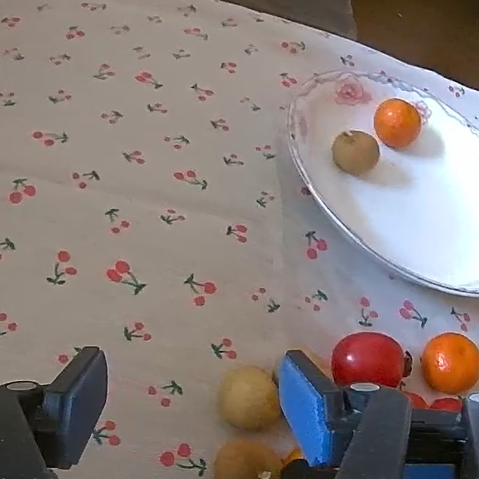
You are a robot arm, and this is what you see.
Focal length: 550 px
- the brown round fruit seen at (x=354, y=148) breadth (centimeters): 3.1
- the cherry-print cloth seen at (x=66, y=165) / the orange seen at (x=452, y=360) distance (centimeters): 22.7
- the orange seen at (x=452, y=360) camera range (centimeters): 25.6
